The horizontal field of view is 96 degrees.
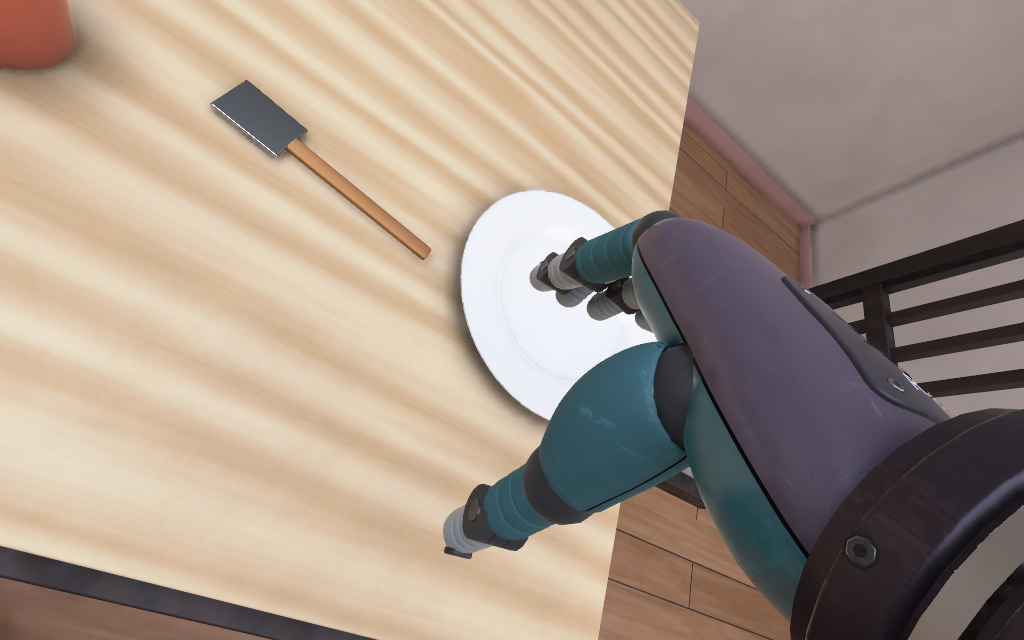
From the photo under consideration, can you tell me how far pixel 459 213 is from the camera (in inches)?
16.94

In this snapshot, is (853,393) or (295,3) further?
(295,3)

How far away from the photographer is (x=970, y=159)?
203.5 centimetres

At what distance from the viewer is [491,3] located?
541 millimetres

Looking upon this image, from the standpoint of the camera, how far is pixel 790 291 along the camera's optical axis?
0.099 m

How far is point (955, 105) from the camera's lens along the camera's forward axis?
1895mm

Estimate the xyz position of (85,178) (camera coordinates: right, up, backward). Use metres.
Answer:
(-0.264, 0.088, -0.286)

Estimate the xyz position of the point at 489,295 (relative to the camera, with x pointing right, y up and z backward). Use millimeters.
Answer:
(-20, 21, -403)

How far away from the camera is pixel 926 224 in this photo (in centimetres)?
205.6

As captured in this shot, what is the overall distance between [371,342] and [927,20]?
7.825ft

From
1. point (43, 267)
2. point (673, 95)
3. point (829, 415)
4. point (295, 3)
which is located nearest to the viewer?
point (829, 415)

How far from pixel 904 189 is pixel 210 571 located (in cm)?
294.9

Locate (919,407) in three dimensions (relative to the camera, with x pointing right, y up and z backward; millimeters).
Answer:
(65, -14, -74)

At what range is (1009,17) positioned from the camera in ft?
5.315

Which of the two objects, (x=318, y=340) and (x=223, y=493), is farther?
(x=318, y=340)

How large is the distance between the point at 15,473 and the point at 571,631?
0.372 meters

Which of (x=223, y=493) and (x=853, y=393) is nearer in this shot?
(x=853, y=393)

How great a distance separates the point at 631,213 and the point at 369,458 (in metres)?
0.416

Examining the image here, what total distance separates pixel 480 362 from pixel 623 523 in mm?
1175

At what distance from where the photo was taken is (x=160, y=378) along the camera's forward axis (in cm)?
27.8

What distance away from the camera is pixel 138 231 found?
293mm

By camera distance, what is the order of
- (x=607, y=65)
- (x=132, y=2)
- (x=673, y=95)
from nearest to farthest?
(x=132, y=2) < (x=607, y=65) < (x=673, y=95)

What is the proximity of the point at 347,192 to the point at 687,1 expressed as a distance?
207.1 centimetres
